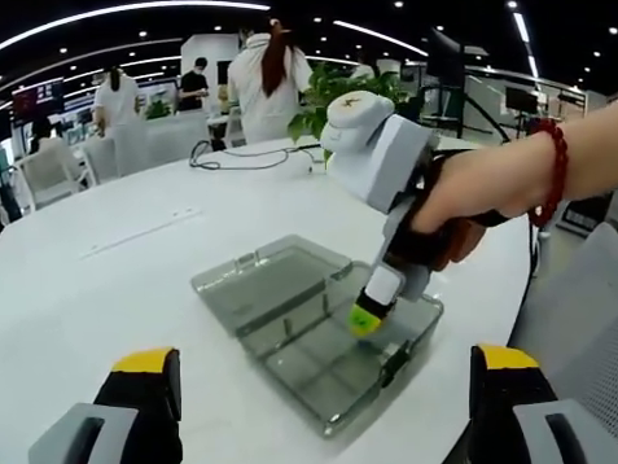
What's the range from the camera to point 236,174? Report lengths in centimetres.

77.9 centimetres

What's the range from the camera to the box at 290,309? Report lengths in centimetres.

25.6 centimetres

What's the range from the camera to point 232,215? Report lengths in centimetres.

52.6 centimetres

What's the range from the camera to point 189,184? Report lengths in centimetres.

71.8 centimetres

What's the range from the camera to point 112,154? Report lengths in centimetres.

142.1 centimetres

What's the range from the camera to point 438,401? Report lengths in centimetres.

18.6 centimetres

